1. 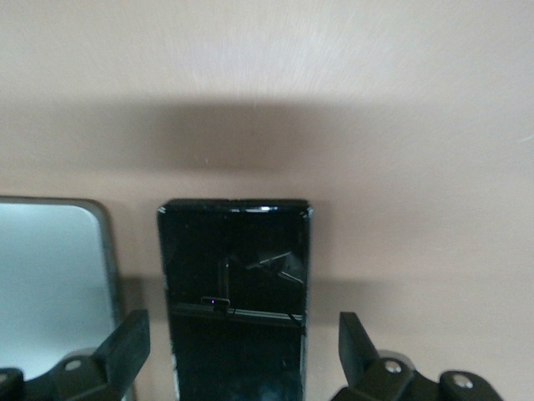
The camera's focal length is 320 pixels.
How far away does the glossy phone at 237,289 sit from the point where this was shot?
15.1 cm
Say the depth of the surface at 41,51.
13.2 cm
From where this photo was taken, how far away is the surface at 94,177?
14.8 cm
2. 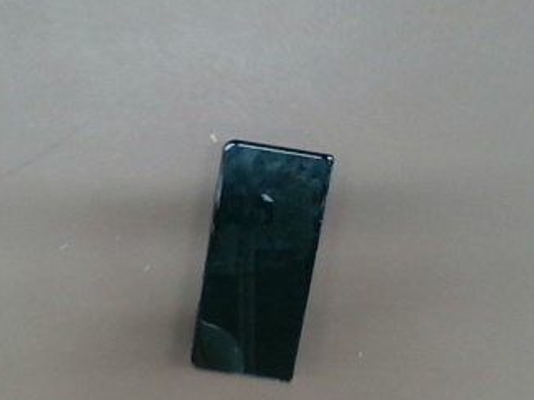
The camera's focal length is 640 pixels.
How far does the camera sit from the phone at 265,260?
42.3 cm
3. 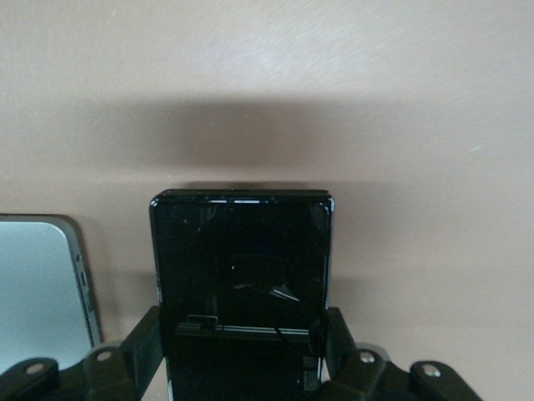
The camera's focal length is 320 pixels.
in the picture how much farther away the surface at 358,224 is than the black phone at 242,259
2.8 cm
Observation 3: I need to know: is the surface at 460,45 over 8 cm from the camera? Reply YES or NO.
YES
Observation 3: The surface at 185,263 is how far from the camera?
12.9 cm
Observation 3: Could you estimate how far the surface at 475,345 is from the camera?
17.5 cm
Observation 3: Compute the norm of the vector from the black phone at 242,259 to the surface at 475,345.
14.3 cm
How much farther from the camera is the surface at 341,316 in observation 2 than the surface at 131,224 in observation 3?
28.1 cm
